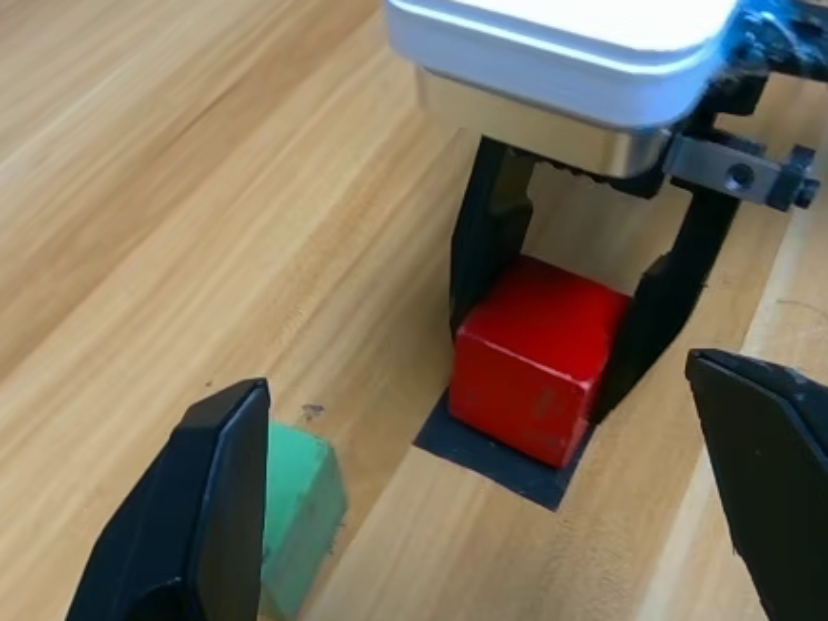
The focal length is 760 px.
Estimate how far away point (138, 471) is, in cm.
24.2
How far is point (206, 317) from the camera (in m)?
0.277
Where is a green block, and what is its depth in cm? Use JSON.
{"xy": [305, 494], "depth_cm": 19.2}
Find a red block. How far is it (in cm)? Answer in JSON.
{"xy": [533, 345], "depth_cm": 21.2}
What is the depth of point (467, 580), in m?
0.217
